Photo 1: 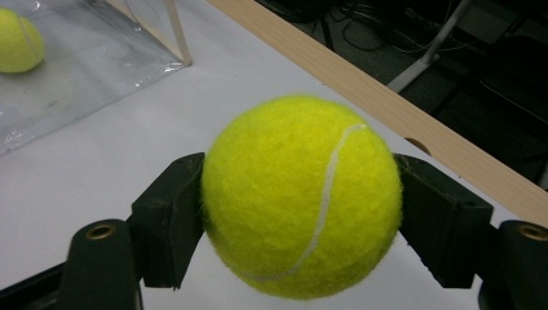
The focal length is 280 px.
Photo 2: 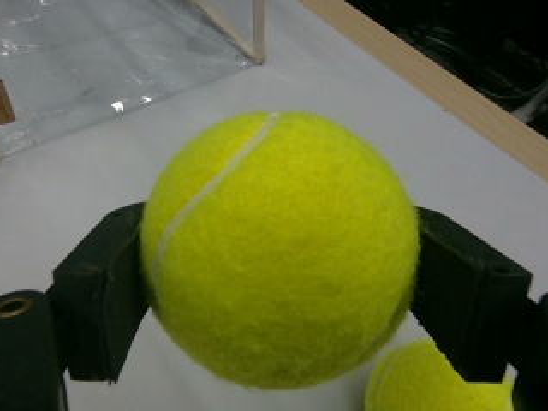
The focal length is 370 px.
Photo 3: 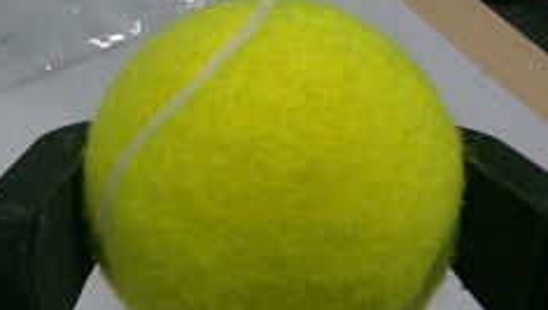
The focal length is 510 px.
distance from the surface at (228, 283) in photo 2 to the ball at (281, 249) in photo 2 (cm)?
1
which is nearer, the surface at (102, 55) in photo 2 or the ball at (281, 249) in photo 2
ball at (281, 249) in photo 2
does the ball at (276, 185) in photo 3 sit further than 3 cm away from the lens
yes
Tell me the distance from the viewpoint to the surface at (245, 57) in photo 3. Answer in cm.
7
